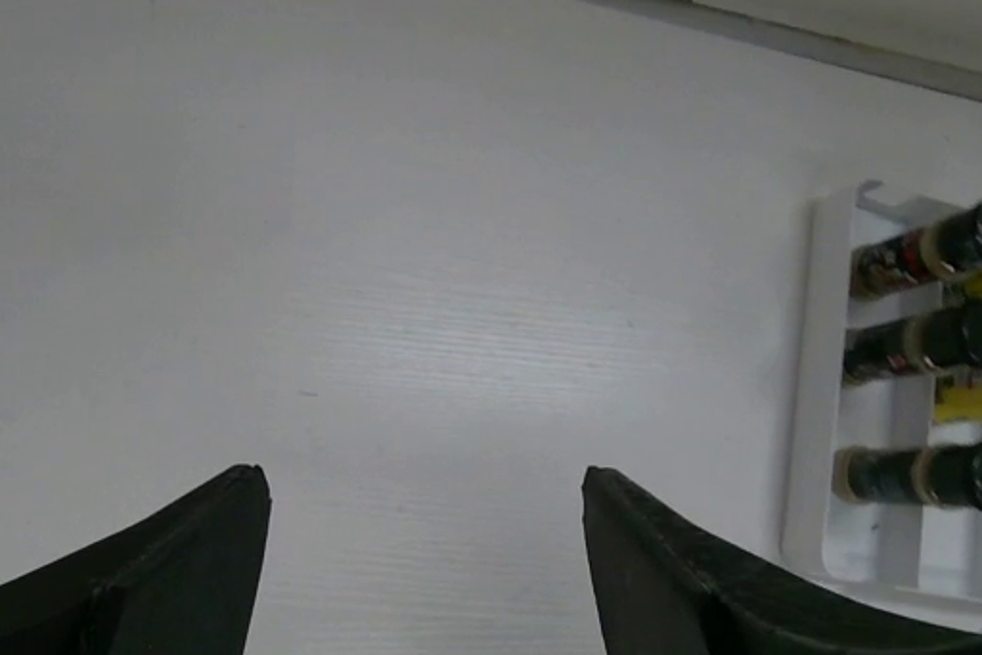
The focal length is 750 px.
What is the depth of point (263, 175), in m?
0.417
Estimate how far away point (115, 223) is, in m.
0.393
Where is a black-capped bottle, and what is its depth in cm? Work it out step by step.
Location: (981, 236)
Opposite edges: (928, 226), (945, 281)
Size in the image = √((945 - 928)² + (281 - 226)²) = 58 px
True size ≈ 3.5 cm
Depth = focal length · true size / size in the image = 750 · 3.5 / 58 = 45.3 cm
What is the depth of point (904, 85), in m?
0.550
